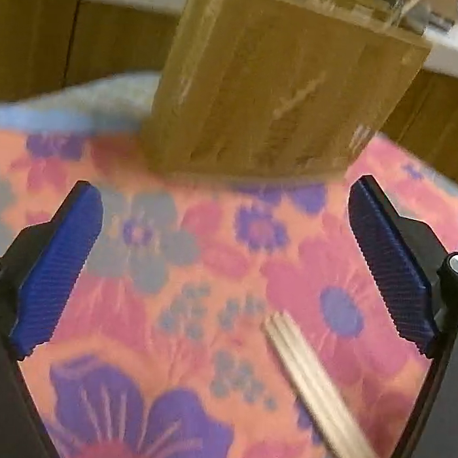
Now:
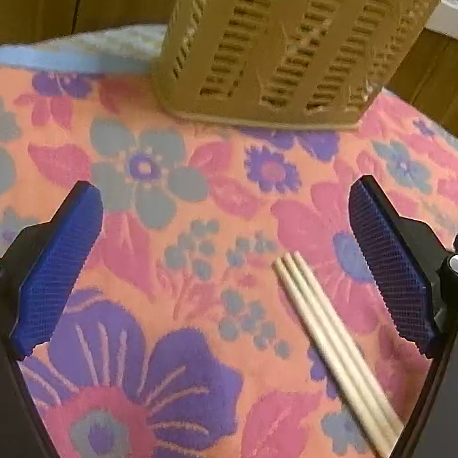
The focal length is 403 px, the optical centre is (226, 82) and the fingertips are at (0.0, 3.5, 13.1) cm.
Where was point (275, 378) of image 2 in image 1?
[264, 430]
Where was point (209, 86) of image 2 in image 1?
[199, 148]
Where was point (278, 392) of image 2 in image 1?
[266, 442]
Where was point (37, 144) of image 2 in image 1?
[33, 212]
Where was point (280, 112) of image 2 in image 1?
[270, 168]
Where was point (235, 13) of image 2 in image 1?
[224, 78]
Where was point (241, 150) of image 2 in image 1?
[231, 210]
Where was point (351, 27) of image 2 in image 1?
[339, 85]
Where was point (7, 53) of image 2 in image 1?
[0, 112]
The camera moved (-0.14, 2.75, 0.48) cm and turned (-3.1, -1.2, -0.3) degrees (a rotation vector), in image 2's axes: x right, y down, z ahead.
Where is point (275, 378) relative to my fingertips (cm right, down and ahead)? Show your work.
Match in image 1: (264, 430)
Lens distortion: too large to triangulate
Estimated depth ≈ 13.8 cm
Right of the camera ≈ 2.1 cm
Down from the camera ≈ 12.7 cm
Offset = (right, down, depth) − fingertips = (2.1, 12.7, 13.8) − (0.0, 3.5, 13.1) = (2.1, 9.2, 0.7) cm
Would the fingertips close on that exact spot? no
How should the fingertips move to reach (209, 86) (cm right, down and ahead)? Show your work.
Match in image 1: (199, 148)
Lens distortion: small
Corrected for the turn = (199, 148) rotated by (3.1, 1.2, 0.3) degrees = (207, 126)
Shift in y = 126 − 86 = 40 px
Pixels from centre = 126 − 82 = 44 px
Depth = (focal length × move down − pixels from centre × move ahead) / shift = (403 × 2.75 − 44 × 0.48) / 40 = (1108.25 − 21.12) / 40 = 1087.13 / 40 = 27.2 cm
Right of the camera = (x − centre x) × depth / focal length = (209 − 226) × 27.2 / 403 = -1.1 cm
Down from the camera = (y − centre y) × depth / focal length = (86 − 82) × 27.2 / 403 = 0.3 cm
Offset = (right, down, depth) − fingertips = (-1.1, 0.3, 27.2) − (0.0, 3.5, 13.1) = (-1.1, -3.2, 14.1) cm
Would the fingertips close on that exact spot? no
